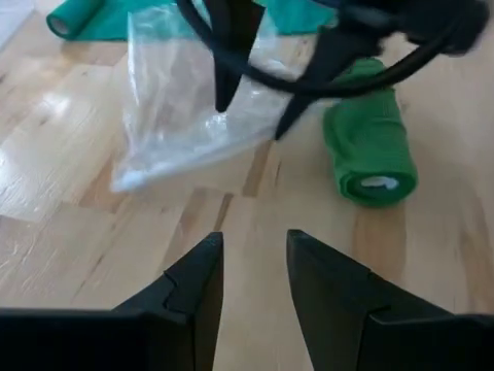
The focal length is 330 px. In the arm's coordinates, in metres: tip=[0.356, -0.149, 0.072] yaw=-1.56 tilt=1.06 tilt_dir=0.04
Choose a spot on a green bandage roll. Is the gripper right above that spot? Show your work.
Green bandage roll: pixel (365, 138)
Spot straight below the gripper: (250, 325)
Offset right in the image ~ 0.072 m
Offset up in the image ~ 0.090 m
Image right, in the arm's axes = (cos(yaw), sin(yaw)) = (cos(-1.56), sin(-1.56)) = (0.011, -1.000)
Image up, in the arm's axes = (-sin(yaw), cos(yaw)) = (1.000, 0.011)
Move = offset right * image right + offset up * image up = 0.072 * (0.011, -1.000) + 0.090 * (1.000, 0.011) = (0.091, -0.071) m
New position = tip + move = (0.356, -0.149) + (0.091, -0.071) = (0.447, -0.220) m
Distance to move = sqrt(0.091**2 + (-0.071)**2) = 0.115 m
Lined up (within 0.02 m)? 0.115 >= 0.02, so no
